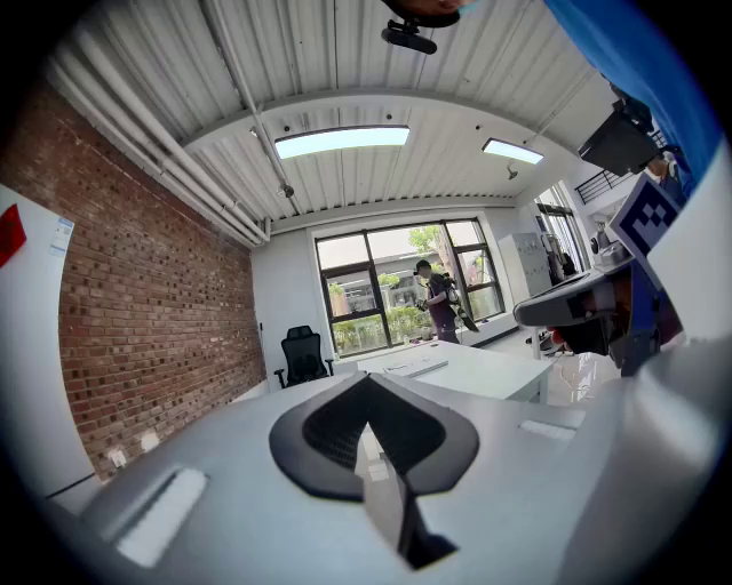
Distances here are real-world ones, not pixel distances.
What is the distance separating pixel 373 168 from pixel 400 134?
88.3 centimetres

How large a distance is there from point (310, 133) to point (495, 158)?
110.32 inches

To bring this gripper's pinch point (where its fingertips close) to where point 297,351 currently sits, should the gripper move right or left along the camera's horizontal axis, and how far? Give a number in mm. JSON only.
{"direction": "left", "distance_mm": 849}

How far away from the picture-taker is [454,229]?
3.411 m

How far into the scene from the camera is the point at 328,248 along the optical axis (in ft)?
10.097

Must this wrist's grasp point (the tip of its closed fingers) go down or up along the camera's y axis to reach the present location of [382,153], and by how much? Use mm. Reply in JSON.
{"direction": "up", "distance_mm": 1758}

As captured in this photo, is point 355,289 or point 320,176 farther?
point 355,289

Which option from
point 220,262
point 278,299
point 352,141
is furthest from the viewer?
point 278,299

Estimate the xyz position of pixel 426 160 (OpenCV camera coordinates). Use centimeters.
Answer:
(86.5, -181.7, 200.4)

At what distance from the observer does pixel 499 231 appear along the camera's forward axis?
10.139ft

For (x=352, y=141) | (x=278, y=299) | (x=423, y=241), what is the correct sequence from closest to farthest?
1. (x=352, y=141)
2. (x=278, y=299)
3. (x=423, y=241)

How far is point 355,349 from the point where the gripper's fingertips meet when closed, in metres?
2.933

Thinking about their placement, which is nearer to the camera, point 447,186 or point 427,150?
point 427,150

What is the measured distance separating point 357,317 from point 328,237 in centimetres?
155.2

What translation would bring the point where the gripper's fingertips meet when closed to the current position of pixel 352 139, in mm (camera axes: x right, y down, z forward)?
(-106, -1363, 1110)

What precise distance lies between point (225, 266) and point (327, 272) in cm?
157.9

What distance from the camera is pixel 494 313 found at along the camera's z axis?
319.9cm

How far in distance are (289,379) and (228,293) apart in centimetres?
137.0

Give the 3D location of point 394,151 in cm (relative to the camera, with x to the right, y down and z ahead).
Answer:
(37.3, -173.5, 179.5)

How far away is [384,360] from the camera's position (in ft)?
3.248

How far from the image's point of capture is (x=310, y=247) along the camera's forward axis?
2748mm

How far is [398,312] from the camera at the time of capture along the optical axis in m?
3.028

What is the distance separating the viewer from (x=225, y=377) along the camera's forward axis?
4.940ft

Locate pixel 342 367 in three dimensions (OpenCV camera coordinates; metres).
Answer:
(-0.331, 1.190, 2.507)

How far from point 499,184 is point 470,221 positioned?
1.023m

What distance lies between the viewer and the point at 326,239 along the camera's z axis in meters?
3.075
